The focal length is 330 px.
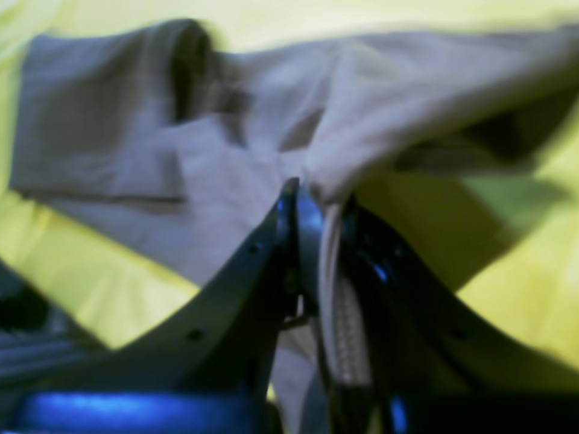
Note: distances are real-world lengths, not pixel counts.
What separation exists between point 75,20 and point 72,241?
21.8 centimetres

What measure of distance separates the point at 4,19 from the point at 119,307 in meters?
0.34

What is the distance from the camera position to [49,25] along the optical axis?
35.3cm

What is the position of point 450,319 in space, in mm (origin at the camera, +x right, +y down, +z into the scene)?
(30, 19, 59)

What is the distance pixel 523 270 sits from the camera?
17.1 cm

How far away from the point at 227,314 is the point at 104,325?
0.860ft

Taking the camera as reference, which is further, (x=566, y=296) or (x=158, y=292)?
(x=158, y=292)

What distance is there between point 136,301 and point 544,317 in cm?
27.8

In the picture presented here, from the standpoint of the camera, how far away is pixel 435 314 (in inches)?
2.36

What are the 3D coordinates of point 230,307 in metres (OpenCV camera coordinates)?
(-0.011, 0.017, 0.065)

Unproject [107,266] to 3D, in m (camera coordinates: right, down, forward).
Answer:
(-0.143, 0.040, 0.279)

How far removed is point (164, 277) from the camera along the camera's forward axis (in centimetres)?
24.7

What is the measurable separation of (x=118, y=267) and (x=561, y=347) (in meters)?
0.30

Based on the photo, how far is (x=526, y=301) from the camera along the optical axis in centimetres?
17.3

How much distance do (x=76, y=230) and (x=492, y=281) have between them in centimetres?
31.2

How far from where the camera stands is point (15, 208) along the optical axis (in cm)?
33.1

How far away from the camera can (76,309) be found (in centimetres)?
29.1

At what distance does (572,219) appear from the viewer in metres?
0.17

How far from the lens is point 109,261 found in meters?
0.28
